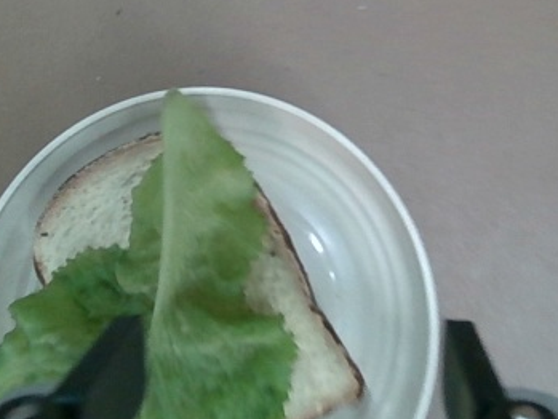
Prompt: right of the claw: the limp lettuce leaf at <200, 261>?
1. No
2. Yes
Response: 1.

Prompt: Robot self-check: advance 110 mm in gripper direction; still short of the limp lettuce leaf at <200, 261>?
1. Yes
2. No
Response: 2.

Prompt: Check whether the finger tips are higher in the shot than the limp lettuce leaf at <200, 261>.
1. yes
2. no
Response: 2.

